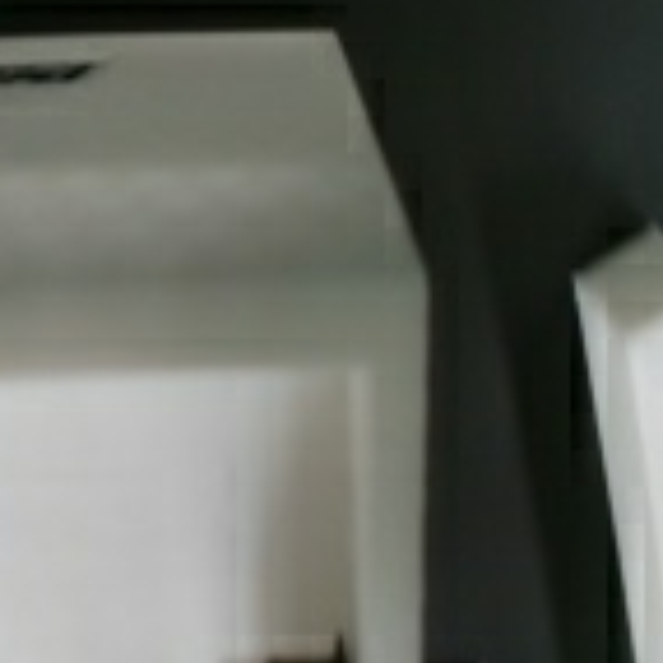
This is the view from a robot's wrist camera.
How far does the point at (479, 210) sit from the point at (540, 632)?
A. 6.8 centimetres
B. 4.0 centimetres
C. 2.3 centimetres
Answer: A.
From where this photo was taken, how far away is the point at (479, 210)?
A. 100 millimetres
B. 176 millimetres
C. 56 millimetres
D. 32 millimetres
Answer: B.
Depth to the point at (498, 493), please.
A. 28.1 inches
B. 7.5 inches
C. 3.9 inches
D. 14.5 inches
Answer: B.
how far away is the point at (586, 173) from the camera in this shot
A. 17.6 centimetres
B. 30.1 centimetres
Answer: A.
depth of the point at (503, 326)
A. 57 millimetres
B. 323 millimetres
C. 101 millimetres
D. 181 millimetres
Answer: D.
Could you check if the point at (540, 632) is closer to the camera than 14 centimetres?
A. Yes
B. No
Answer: B.
